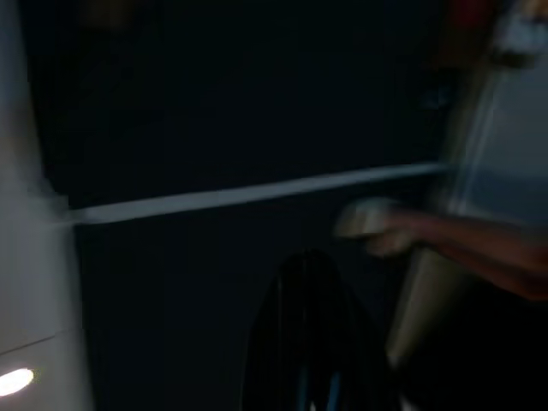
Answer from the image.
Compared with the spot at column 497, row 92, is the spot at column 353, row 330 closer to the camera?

Yes.

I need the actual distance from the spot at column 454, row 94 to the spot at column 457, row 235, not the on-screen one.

A straight line from the spot at column 454, row 94 to the spot at column 457, row 235 would be 14.5 inches long.

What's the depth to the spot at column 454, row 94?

By my estimate, the spot at column 454, row 94 is 35.8 inches from the camera.

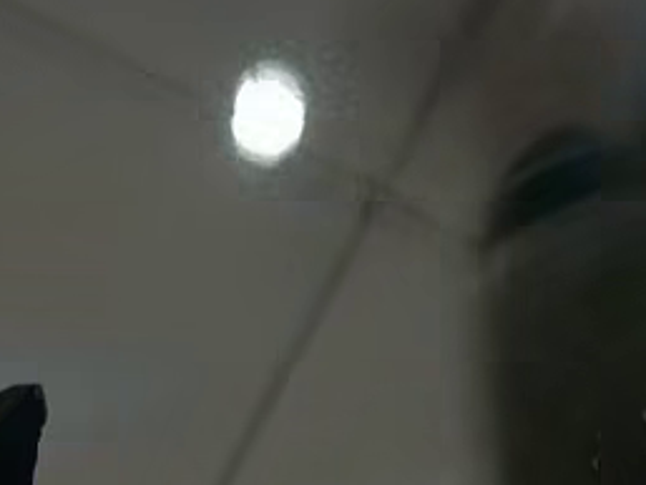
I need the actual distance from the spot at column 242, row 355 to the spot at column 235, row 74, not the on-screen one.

A straight line from the spot at column 242, row 355 to the spot at column 235, row 74 would be 7.5 inches long.

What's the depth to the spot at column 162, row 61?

By my estimate, the spot at column 162, row 61 is 25.9 inches from the camera.

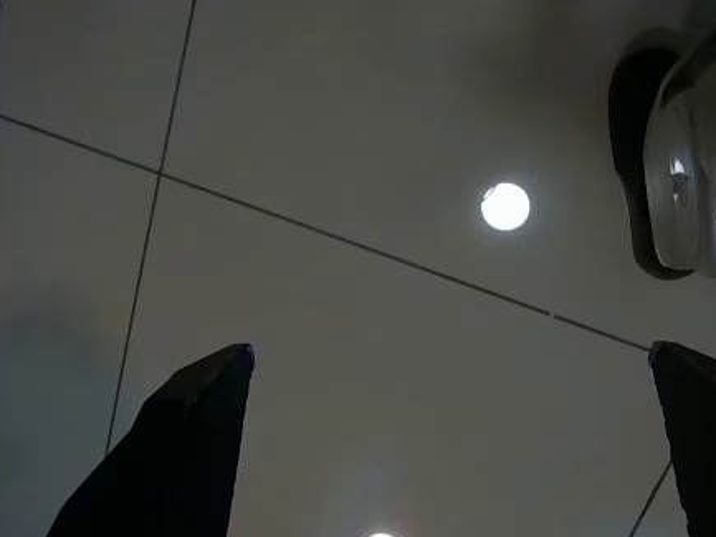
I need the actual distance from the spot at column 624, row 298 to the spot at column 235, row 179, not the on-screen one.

A straight line from the spot at column 624, row 298 to the spot at column 235, row 179 would be 15.1 inches long.

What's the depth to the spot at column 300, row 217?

By my estimate, the spot at column 300, row 217 is 25.9 inches from the camera.

